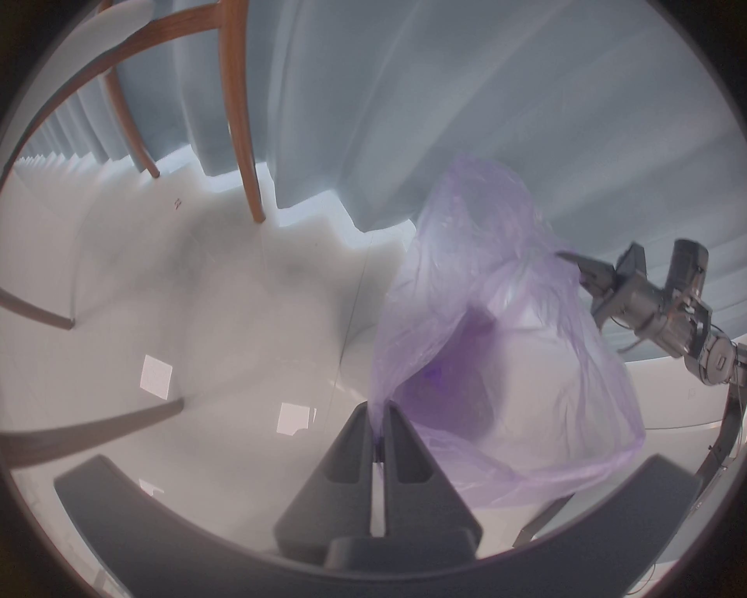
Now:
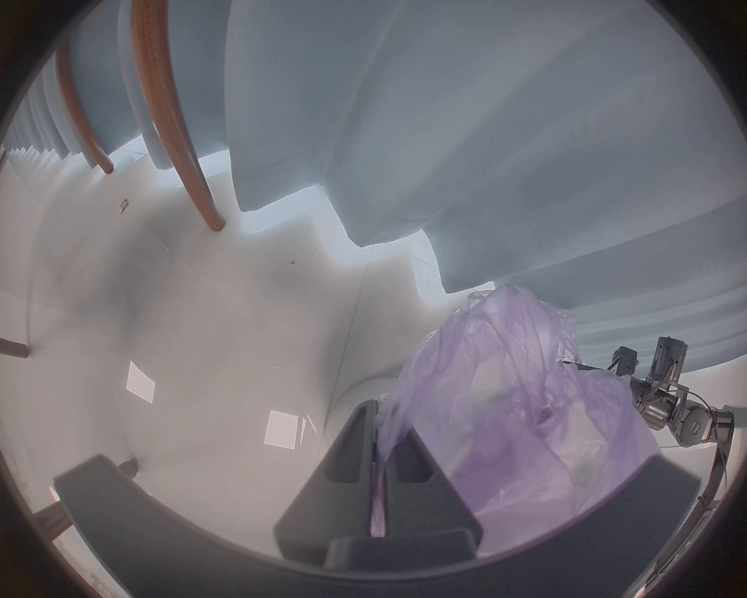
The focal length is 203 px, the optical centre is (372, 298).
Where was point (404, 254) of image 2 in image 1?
[397, 239]
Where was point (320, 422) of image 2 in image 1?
[334, 361]
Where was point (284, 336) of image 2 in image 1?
[310, 296]
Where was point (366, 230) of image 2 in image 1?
[368, 217]
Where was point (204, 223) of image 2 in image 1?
[250, 216]
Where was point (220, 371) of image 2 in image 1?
[262, 321]
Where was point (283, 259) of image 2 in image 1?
[308, 243]
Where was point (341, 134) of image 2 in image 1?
[347, 156]
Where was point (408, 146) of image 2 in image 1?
[388, 167]
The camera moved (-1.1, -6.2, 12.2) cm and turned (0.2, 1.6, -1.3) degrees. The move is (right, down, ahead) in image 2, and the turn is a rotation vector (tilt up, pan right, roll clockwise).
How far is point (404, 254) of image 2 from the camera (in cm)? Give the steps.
In image 1: (397, 239)
Lens distortion: small
Without the rotation = (397, 239) rotated by (-0.2, -1.6, 1.3) degrees = (393, 240)
Parallax in y = 240 - 254 = -14 px
Pixels from centre = 240 - 298 = -58 px
Depth = (focal length * move down - pixels from centre * move ahead) / parallax = (203 * (-6.2) - (-58) * 12.2) / (-14) = (-1258.6 - (-707.6)) / (-14) = -551 / (-14) = 39.4 cm
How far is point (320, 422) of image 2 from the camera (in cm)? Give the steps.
In image 1: (334, 361)
Lens distortion: too large to triangulate
Depth: about 27.4 cm
